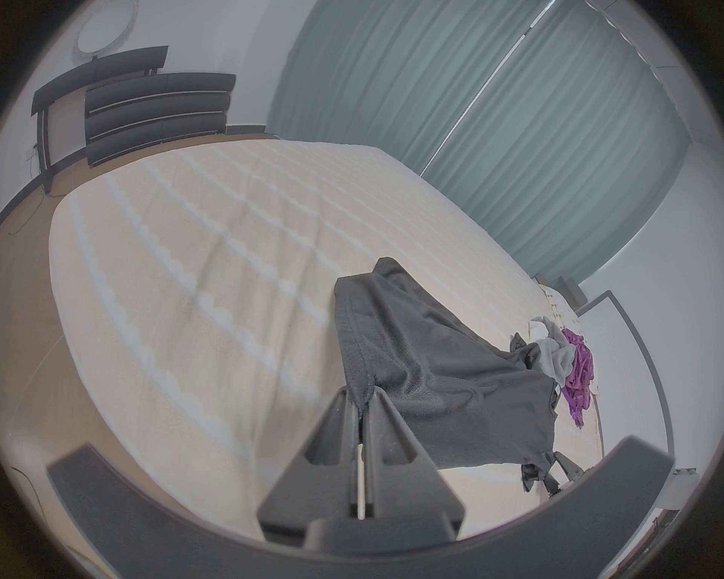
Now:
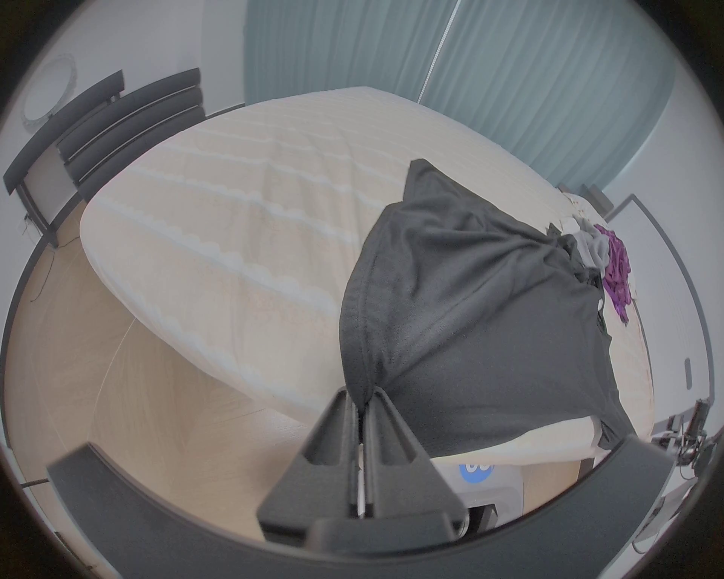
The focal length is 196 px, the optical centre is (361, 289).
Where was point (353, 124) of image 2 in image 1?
[339, 196]
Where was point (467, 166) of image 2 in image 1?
[444, 263]
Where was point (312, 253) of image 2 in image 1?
[224, 374]
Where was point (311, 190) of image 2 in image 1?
[251, 285]
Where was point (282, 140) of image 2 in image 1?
[254, 201]
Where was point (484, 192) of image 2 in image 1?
[453, 299]
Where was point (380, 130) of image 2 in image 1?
[365, 208]
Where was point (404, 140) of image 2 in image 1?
[385, 225]
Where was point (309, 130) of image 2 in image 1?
[289, 195]
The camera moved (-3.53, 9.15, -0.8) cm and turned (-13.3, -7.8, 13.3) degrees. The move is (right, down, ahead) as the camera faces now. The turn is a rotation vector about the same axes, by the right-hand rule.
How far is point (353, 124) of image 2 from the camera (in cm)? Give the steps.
Match in image 1: (339, 196)
Lens distortion: too large to triangulate
Estimated depth ≈ 36.9 cm
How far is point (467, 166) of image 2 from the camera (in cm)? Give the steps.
Match in image 1: (444, 263)
Lens distortion: too large to triangulate
Estimated depth ≈ 40.2 cm
